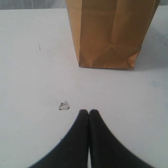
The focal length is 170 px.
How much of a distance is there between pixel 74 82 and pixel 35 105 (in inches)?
4.21

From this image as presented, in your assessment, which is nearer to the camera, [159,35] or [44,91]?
[44,91]

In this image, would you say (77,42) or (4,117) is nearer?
(4,117)

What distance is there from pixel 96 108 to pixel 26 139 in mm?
142

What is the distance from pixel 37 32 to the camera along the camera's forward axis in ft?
1.791

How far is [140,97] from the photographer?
1.282 feet

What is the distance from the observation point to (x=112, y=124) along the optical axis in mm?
332

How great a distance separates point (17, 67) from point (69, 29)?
0.247 metres

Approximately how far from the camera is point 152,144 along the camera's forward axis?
0.311 meters

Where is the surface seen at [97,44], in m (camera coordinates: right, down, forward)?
(0.032, -0.093, 0.401)

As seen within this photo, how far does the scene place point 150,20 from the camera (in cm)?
38.0

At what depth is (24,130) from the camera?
0.303 m

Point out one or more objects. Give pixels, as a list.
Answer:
- tiny clear scrap (64, 105)

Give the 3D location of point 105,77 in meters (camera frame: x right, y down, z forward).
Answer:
(0.054, -0.015, 0.427)

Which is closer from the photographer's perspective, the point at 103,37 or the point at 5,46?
the point at 103,37

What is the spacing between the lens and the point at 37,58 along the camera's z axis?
0.452 m

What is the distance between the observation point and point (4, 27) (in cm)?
54.8

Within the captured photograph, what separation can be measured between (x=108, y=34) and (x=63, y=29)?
0.247m
